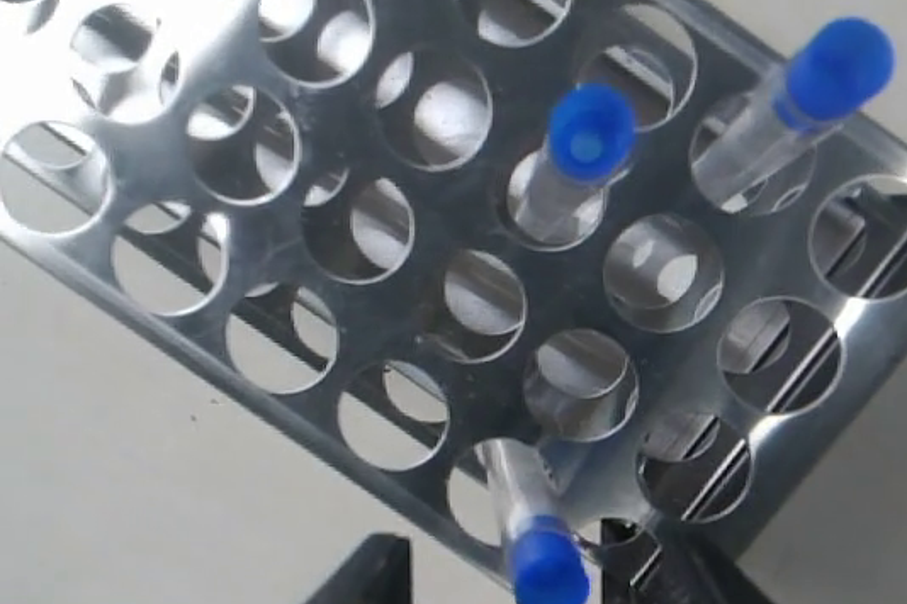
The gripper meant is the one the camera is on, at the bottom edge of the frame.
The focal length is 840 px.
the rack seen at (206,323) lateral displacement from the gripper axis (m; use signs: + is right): -0.06
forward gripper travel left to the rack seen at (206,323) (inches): 2
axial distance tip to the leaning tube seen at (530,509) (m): 0.02
